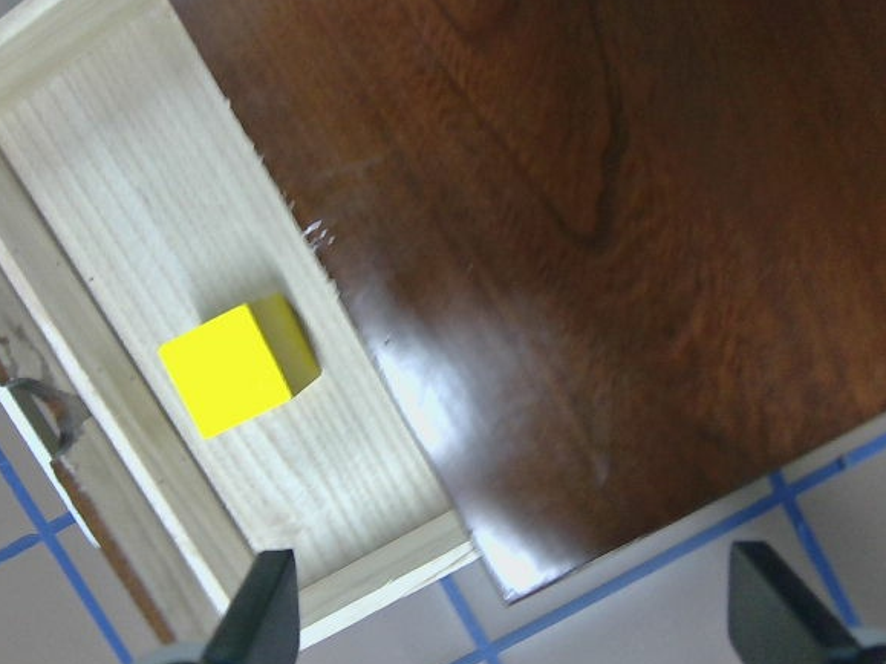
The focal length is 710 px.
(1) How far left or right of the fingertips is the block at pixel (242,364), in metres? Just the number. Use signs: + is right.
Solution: -0.11
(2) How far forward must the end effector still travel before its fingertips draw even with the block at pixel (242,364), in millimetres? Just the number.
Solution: 183
